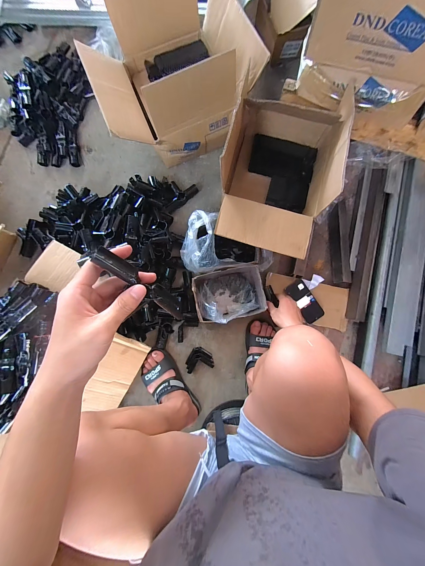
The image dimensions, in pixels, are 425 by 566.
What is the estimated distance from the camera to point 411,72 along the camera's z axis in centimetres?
49.0

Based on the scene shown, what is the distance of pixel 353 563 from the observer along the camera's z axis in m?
0.176

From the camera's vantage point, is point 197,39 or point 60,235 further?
point 197,39

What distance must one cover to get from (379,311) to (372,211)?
34.1cm

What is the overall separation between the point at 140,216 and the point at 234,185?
0.347 m

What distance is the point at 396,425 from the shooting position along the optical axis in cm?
26.2

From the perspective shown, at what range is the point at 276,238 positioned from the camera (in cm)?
59.2

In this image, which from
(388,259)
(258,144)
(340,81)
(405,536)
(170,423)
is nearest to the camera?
(405,536)

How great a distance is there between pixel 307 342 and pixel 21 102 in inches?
45.65

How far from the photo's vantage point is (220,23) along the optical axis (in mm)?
628

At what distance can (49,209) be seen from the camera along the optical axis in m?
0.710

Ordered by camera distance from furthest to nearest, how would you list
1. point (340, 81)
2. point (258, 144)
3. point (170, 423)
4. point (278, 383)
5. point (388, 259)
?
point (258, 144) > point (388, 259) > point (340, 81) > point (170, 423) > point (278, 383)

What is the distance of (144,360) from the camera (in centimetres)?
66.6

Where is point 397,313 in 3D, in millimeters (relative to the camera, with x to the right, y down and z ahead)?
(556, 93, 643)

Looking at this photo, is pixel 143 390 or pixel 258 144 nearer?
pixel 143 390

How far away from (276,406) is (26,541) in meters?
0.294

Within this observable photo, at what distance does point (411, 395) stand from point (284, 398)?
0.664m

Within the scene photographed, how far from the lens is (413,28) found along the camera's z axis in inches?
16.70

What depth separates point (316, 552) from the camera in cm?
19.3

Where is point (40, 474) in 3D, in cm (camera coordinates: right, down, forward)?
(-16.6, 18.6, 20.7)

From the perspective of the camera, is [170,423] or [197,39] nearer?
[170,423]

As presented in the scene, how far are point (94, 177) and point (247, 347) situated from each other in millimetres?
820

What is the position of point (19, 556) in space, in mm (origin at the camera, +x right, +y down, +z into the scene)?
(-181, 256, 200)
